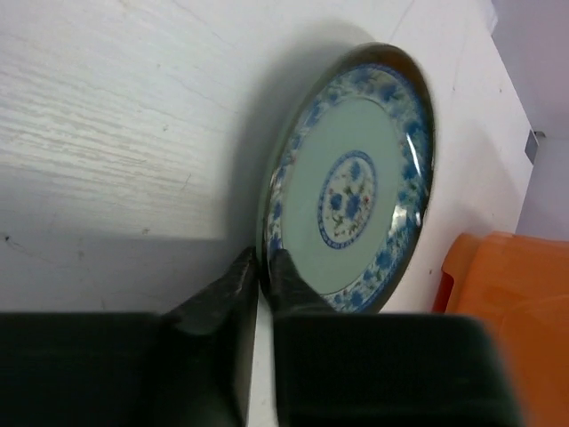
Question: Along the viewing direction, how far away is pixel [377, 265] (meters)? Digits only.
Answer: 0.222

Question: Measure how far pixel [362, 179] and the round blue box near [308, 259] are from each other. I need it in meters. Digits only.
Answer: not in the image

